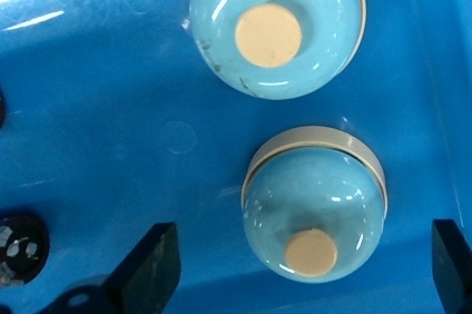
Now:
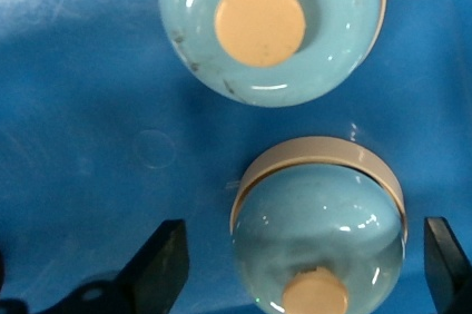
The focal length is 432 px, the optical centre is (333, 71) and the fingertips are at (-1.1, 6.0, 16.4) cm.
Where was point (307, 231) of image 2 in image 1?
[305, 201]
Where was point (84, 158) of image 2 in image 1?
[119, 146]
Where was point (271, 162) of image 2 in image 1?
[275, 146]
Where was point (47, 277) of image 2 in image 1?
[86, 249]
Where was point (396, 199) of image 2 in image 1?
[377, 176]
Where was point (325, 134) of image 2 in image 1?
[320, 124]
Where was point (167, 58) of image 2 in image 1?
[190, 61]
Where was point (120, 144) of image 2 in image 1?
[150, 133]
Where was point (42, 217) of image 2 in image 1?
[83, 196]
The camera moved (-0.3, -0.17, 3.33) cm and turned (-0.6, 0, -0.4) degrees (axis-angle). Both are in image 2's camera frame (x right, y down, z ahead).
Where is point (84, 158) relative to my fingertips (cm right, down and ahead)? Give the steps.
In image 1: (119, 146)
Lens distortion: small
Corrected for the turn = (119, 146) rotated by (0.6, 0, 0.4) degrees = (119, 140)
Parallax in x = 119 - 84 = 35 px
Pixels from centre = 119 - 333 = -214 px
Depth = (focal length × move right - pixels from centre × move ahead) / parallax = (432 × (-0.3) - (-214) × 3.33) / 35 = (-129.6 - (-712.62)) / 35 = 583.02 / 35 = 16.7 cm
Right of the camera = (x - centre x) × depth / focal length = (84 - 333) × 16.7 / 432 = -9.6 cm
Down from the camera = (y - centre y) × depth / focal length = (158 - 71) × 16.7 / 432 = 3.4 cm
From the fingertips = (right, down, depth) - fingertips = (-9.6, 3.4, 16.7) - (-1.1, 6.0, 16.4) = (-8.5, -2.6, 0.3) cm
Would the fingertips close on that exact spot? no
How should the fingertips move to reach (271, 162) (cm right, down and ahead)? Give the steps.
In image 1: (275, 146)
Lens distortion: small
Corrected for the turn = (275, 146) rotated by (0.6, 0, 0.4) degrees = (275, 141)
Parallax in y = 141 - 162 = -21 px
Pixels from centre = 141 - 71 = 70 px
Depth = (focal length × move down - pixels from centre × move ahead) / parallax = (432 × (-0.17) - 70 × 3.33) / (-21) = (-73.44 - 233.1) / (-21) = -306.54 / (-21) = 14.6 cm
Right of the camera = (x - centre x) × depth / focal length = (271 - 333) × 14.6 / 432 = -2.1 cm
Down from the camera = (y - centre y) × depth / focal length = (162 - 71) × 14.6 / 432 = 3.1 cm
From the fingertips = (right, down, depth) - fingertips = (-2.1, 3.1, 14.6) - (-1.1, 6.0, 16.4) = (-1.0, -2.9, -1.8) cm
Would the fingertips close on that exact spot? no
